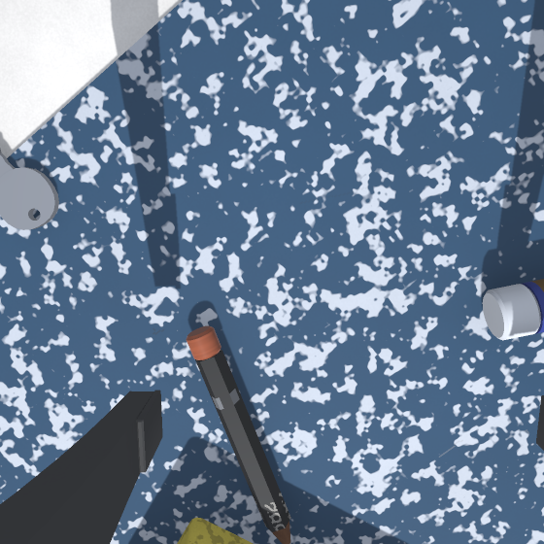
<question>Judge whether the pencil at column 240, row 430 lies more than 300 mm away from the camera.</question>
<answer>no</answer>
<question>Depth of the key at column 25, row 196 from the viewer?</question>
<answer>It's about 155 mm away.</answer>
<question>Determine the distance from the pencil at column 240, row 430 to the point at column 335, row 498.</question>
<answer>It's about 49 mm.</answer>
<question>Range to the point at column 183, row 473?</question>
<answer>Maybe 177 mm.</answer>
<question>Judging from the image, how far is the point at column 7, row 454 from the key at column 25, row 196?</question>
<answer>About 95 mm.</answer>
